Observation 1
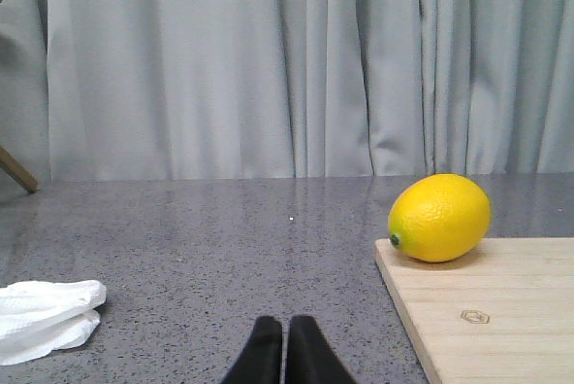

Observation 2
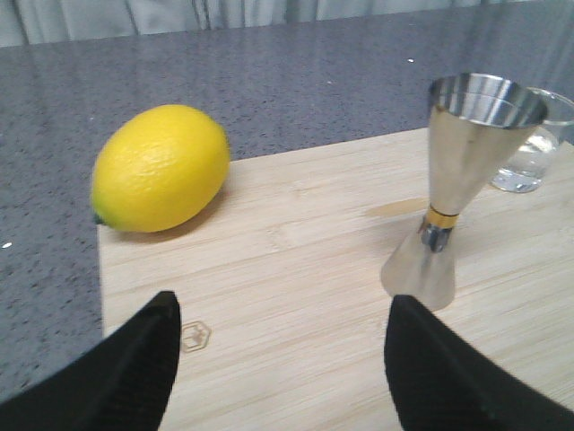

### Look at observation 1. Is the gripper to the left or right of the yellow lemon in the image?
left

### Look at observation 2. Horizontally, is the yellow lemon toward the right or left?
left

